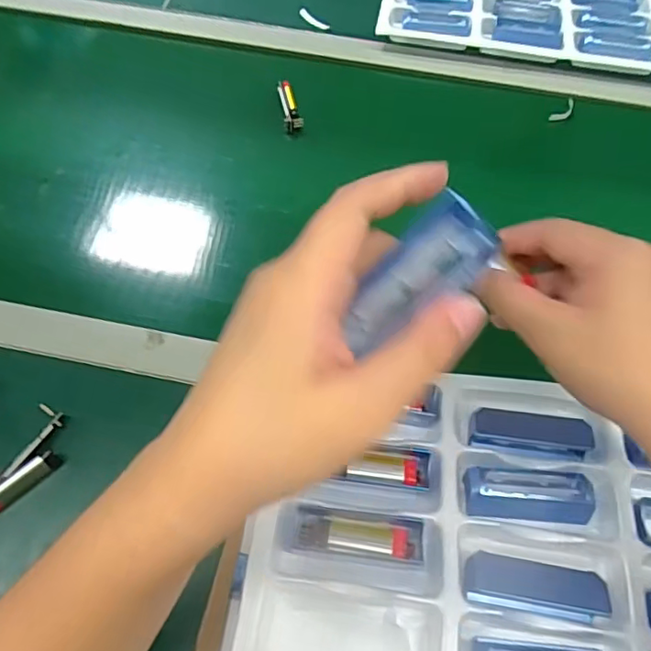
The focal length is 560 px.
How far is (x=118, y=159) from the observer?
1393 mm

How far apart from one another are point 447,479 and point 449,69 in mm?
555

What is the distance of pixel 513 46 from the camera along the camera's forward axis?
692 millimetres

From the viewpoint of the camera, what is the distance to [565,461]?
1.254ft

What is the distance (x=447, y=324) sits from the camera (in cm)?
21.1

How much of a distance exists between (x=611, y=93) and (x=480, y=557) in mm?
626

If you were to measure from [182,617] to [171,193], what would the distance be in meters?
1.224

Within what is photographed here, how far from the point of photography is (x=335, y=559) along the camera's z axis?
0.339 metres

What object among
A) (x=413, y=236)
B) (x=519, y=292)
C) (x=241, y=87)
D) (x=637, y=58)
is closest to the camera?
(x=413, y=236)

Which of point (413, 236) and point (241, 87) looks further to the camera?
point (241, 87)

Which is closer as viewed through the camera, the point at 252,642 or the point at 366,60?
the point at 252,642

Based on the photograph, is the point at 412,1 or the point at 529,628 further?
the point at 412,1

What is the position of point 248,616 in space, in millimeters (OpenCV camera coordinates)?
(-44, 164, 318)

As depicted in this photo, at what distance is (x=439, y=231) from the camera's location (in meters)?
0.220

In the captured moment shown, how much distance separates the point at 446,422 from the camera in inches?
15.40

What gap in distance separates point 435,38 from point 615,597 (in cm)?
62.9

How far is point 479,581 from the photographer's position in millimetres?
340

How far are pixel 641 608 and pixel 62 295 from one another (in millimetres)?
1431

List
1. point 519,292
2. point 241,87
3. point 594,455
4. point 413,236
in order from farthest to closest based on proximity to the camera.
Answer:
point 241,87 → point 594,455 → point 519,292 → point 413,236

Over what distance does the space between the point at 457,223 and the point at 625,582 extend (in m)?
0.264

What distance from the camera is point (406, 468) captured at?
37.5cm

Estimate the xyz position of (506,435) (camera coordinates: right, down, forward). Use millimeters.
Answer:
(129, 78, 402)

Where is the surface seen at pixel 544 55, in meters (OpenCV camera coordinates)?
(0.268, -0.330, 0.690)
